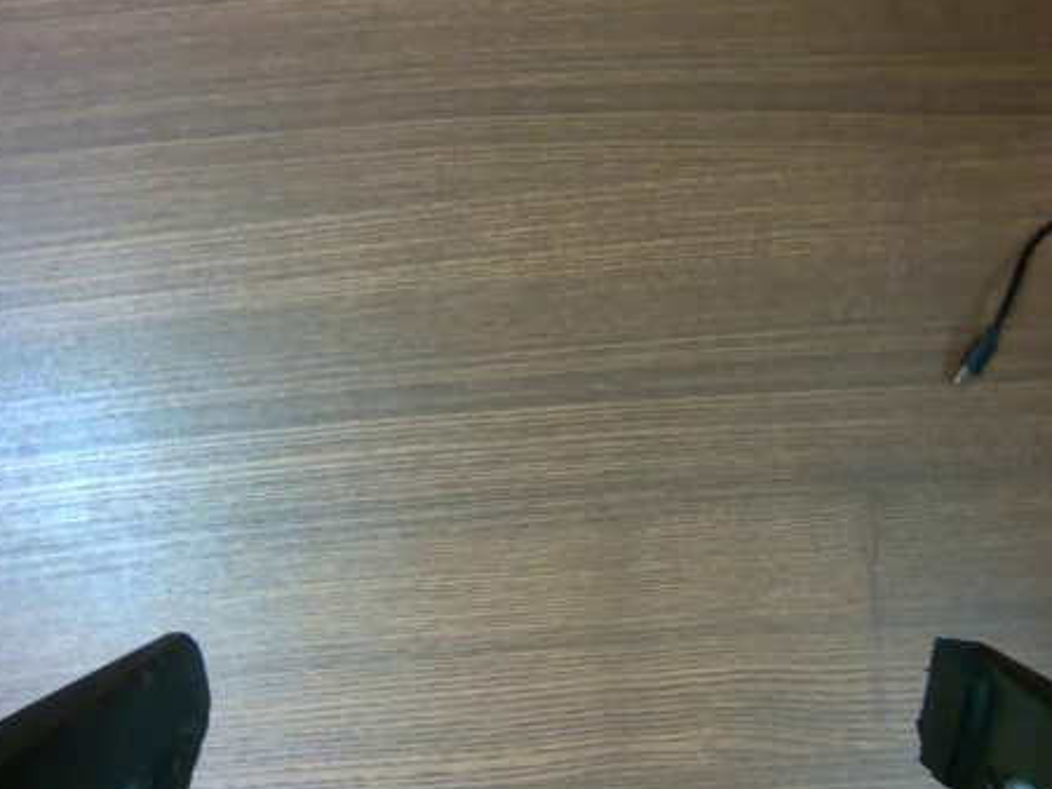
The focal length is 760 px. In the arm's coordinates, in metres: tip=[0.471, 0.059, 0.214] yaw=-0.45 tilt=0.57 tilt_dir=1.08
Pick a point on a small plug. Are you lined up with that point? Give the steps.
Small plug: pixel (985, 348)
Where the gripper would land: (566, 558)
Offset right in the picture ≈ 0.177 m
Offset up in the picture ≈ 0.089 m
Picture right, in the arm's axes = (cos(yaw), sin(yaw)) = (cos(-0.45), sin(-0.45)) = (0.900, -0.435)
Picture up, in the arm's axes = (-sin(yaw), cos(yaw)) = (0.435, 0.900)
Move = offset right × picture right + offset up × picture up = 0.177 × (0.900, -0.435) + 0.089 × (0.435, 0.900) = (0.198, 0.003) m
Goal = tip + move = (0.471, 0.059) + (0.198, 0.003) = (0.669, 0.062) m
Length of the move = √(0.198² + 0.003²) = 0.198 m
Lined up (within 0.02 m)? 0.198 ≥ 0.02, so no
